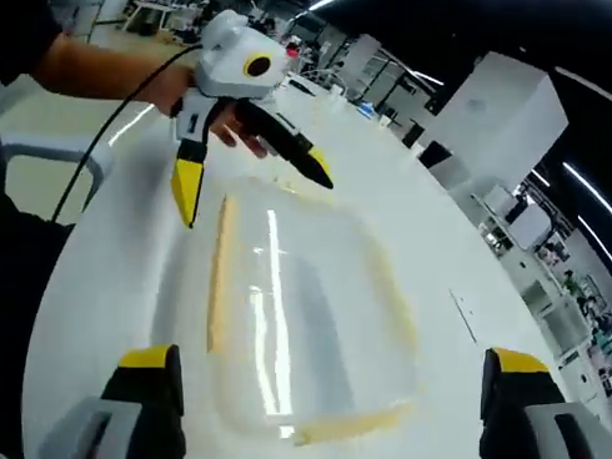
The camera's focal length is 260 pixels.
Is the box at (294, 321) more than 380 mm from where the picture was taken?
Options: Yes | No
No
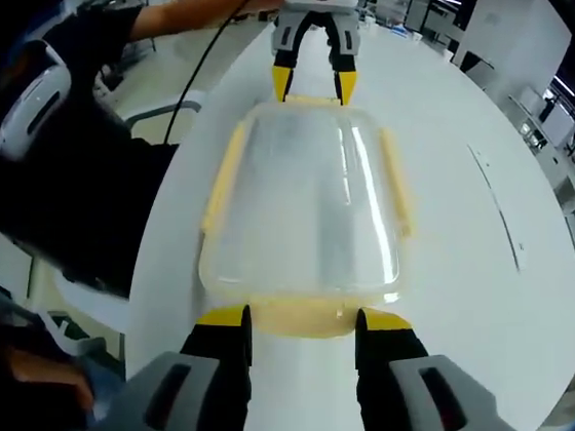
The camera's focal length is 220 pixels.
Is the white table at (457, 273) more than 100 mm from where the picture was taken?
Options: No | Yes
Yes
